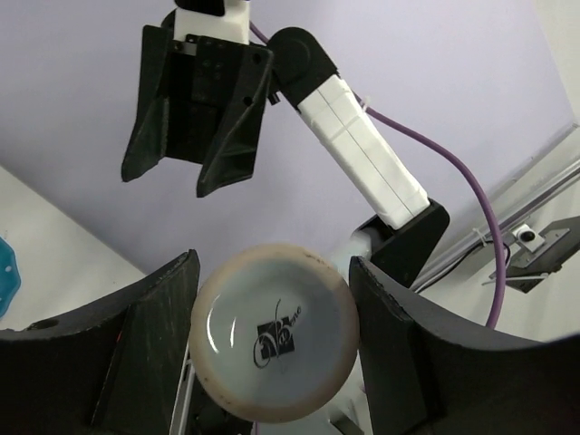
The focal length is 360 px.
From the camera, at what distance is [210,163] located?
0.233 m

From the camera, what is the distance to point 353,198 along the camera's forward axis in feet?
2.406

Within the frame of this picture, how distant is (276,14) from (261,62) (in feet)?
1.270

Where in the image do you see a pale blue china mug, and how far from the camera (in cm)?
(273, 335), 12.5 cm

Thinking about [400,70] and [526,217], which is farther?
[526,217]

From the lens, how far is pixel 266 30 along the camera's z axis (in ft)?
1.917

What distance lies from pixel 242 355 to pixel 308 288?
33 millimetres

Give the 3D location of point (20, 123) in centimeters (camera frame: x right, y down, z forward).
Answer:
(-45.5, -16.3, 59.4)

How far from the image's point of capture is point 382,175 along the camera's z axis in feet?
1.274

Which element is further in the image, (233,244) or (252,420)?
(233,244)

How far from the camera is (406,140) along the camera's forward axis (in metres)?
0.707

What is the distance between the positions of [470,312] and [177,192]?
0.791 m

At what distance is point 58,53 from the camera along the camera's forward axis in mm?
560

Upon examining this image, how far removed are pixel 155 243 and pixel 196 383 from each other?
0.285 meters

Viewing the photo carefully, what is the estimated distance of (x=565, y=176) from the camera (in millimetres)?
721

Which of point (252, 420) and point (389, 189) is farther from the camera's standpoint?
point (389, 189)

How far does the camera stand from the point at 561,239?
0.678 metres

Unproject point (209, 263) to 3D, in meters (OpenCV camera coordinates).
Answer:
(-0.168, 0.092, 0.754)
